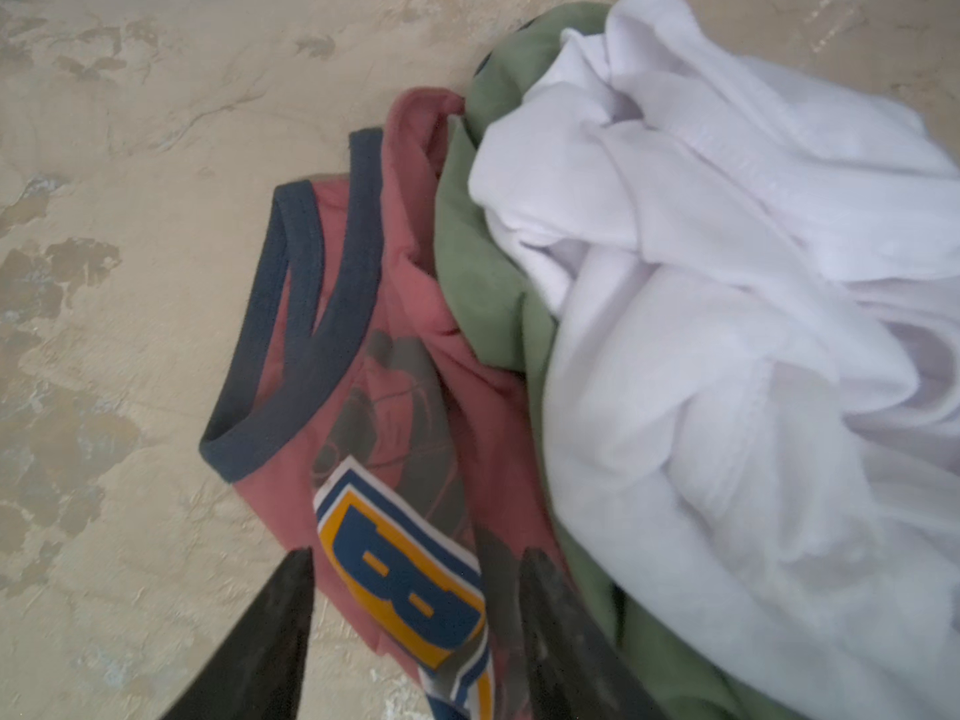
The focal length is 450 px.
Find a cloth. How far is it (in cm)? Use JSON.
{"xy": [368, 435], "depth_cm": 14.0}
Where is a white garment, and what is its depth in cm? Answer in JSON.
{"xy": [803, 393], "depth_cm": 9.6}
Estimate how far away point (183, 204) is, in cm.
22.8
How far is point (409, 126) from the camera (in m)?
0.178
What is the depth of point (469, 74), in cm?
24.9
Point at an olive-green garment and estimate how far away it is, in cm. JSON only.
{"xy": [501, 313], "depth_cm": 12.2}
